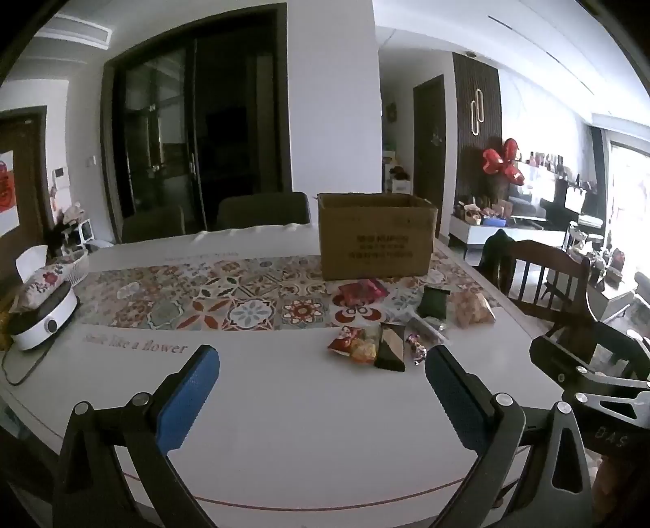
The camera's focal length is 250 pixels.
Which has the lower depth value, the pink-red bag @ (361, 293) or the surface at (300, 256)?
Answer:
pink-red bag @ (361, 293)
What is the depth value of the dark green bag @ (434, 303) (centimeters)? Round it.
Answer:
40
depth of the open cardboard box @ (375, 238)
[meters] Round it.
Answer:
0.46
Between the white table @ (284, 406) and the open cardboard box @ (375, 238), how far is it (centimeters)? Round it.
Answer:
33
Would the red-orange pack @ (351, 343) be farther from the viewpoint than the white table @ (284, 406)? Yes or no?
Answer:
yes
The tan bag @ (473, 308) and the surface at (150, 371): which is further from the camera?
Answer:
tan bag @ (473, 308)
